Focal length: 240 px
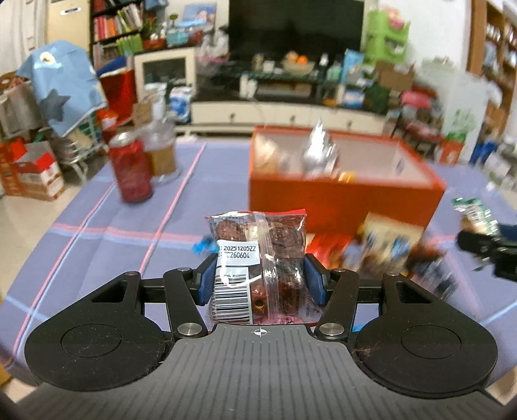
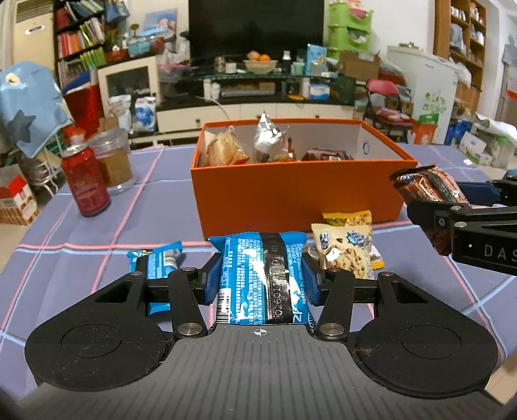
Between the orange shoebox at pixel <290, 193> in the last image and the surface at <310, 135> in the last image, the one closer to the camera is the orange shoebox at pixel <290, 193> in the last image.
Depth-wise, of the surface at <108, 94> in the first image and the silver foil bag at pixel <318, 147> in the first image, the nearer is the silver foil bag at pixel <318, 147> in the first image.
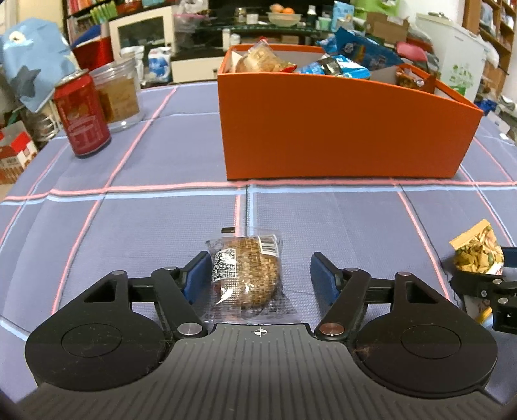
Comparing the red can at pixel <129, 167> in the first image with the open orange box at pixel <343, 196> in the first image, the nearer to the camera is the open orange box.
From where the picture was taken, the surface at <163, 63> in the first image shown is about 1.4 meters away.
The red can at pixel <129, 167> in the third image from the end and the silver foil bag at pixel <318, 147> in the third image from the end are 0.3 meters apart.
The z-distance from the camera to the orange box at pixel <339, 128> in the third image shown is 0.2 meters.
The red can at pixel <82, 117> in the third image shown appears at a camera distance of 0.2 meters.
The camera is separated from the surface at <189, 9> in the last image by 1.2 meters.
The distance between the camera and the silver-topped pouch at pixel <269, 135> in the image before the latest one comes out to 0.3 meters.
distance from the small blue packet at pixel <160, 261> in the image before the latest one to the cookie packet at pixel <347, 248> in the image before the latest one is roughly 0.2 meters
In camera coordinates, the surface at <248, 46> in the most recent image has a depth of 0.3 meters.
